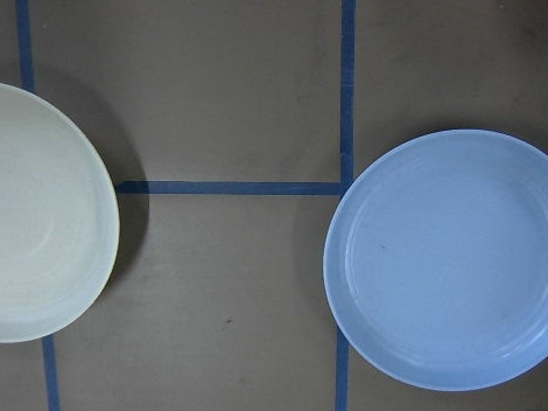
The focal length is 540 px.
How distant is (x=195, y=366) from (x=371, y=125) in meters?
0.244

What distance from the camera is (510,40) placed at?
38.9cm

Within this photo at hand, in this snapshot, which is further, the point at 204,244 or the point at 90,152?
the point at 204,244

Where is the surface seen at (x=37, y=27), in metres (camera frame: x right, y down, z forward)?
(-0.177, -0.133, 0.427)

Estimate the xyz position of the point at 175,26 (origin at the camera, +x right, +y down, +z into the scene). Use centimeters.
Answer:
(-7.3, -13.2, 41.5)

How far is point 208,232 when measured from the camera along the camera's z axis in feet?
1.431

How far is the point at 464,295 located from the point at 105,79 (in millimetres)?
324

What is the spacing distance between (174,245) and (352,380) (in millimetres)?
184

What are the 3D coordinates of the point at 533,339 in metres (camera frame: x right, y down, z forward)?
(0.203, 0.105, 0.408)

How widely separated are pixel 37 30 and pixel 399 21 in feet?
0.887

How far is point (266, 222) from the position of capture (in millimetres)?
430

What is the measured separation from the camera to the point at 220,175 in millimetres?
428

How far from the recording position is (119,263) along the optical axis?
44.8 cm

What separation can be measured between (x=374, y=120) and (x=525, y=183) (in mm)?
122

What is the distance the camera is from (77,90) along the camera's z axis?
0.431 m

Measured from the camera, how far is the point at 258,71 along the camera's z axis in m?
0.413

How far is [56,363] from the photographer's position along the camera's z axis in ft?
1.538

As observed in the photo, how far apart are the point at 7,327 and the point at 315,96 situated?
30.6 centimetres

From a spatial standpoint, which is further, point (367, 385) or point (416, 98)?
point (367, 385)

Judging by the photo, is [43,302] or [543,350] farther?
[43,302]

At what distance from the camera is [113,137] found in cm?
43.3
